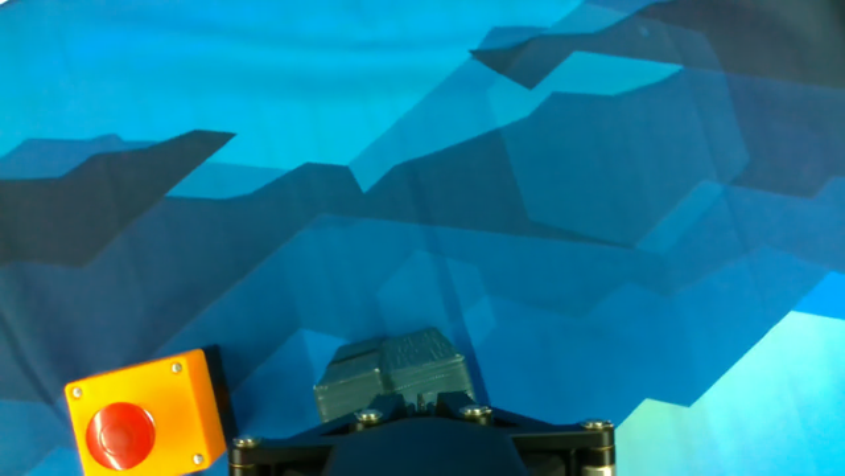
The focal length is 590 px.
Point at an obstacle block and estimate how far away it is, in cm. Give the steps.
Location: (394, 370)
Endpoints: (314, 389), (464, 360)
Size in pixels = sqrt((464 - 314)**2 + (389 - 360)**2) = 153 px
Physical size ~ 7.5 cm
Depth = focal length * physical size / size in pixels = 590 * 7.5 / 153 = 28.9 cm
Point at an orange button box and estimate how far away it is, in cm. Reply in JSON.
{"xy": [143, 410], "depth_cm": 36.4}
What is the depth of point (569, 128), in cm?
44.8
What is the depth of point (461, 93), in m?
0.448
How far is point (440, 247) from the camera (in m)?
0.447
